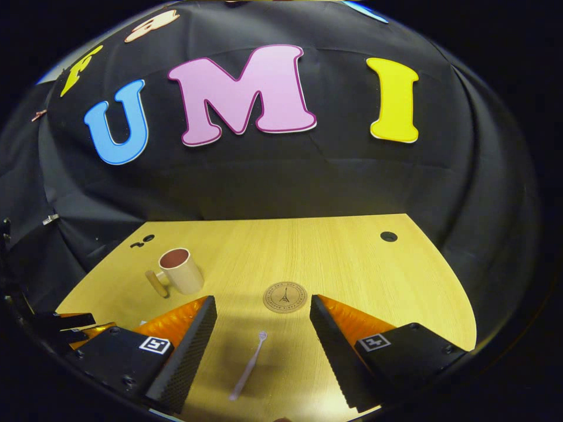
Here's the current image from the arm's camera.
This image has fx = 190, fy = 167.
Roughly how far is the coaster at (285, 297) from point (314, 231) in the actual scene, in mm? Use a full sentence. distance from the coaster at (285, 297) to point (314, 231) is roughly 282 mm
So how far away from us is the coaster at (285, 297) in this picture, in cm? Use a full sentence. Relative to the camera, the coaster at (285, 297) sits at a depth of 33.2 cm.
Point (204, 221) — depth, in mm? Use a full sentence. The z-distance from the camera to point (204, 221) is 652 mm.
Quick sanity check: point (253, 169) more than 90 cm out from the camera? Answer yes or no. no
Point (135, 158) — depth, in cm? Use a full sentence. The estimated depth of point (135, 158) from the camera is 45.2 cm.
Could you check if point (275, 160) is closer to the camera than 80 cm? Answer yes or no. yes
